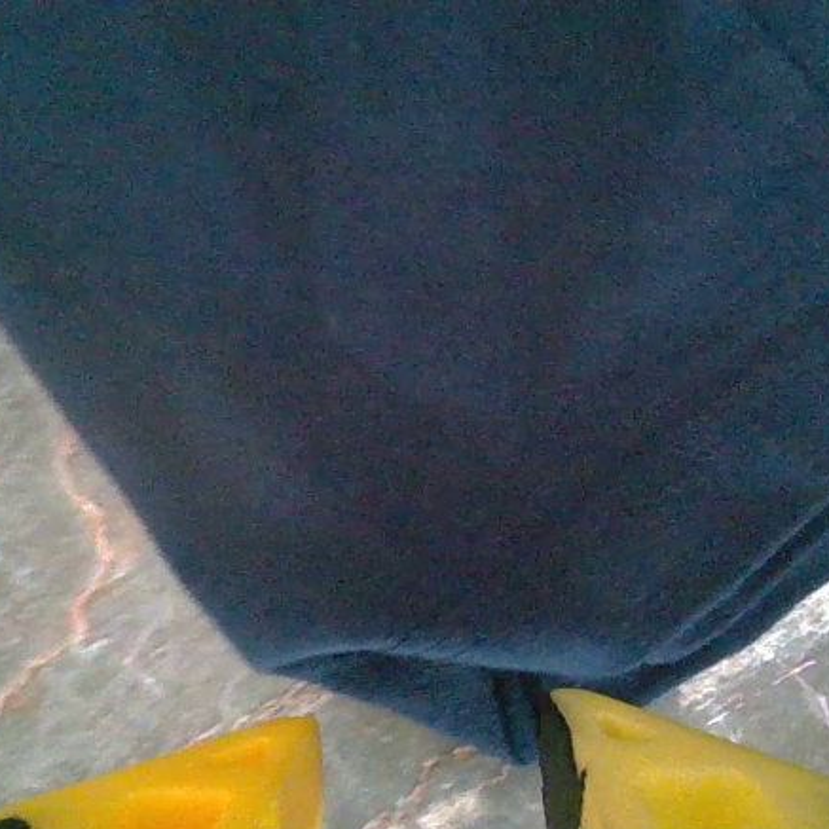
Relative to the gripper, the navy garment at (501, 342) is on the right.
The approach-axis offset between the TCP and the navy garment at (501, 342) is 1.8 inches.
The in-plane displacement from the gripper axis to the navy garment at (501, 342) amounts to 0.4 inches to the right and 1.5 inches up.
